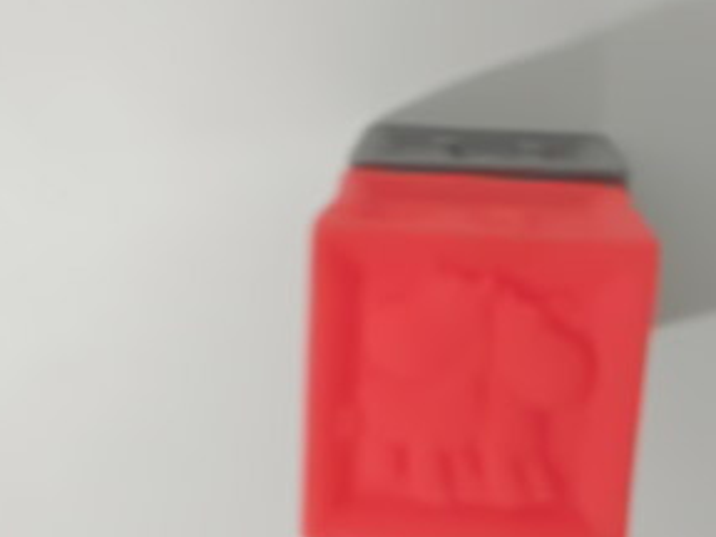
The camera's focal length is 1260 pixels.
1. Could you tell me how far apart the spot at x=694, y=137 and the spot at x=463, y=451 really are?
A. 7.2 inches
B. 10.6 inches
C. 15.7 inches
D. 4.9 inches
D. 4.9 inches
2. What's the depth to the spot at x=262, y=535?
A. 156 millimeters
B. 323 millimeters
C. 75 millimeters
B. 323 millimeters
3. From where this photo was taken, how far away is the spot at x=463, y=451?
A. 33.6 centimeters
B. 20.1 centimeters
B. 20.1 centimeters
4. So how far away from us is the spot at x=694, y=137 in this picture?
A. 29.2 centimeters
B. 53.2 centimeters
A. 29.2 centimeters
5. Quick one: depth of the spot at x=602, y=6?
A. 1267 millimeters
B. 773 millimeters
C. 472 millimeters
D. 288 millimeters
D. 288 millimeters
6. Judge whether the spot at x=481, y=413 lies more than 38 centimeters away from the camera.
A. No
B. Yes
A. No
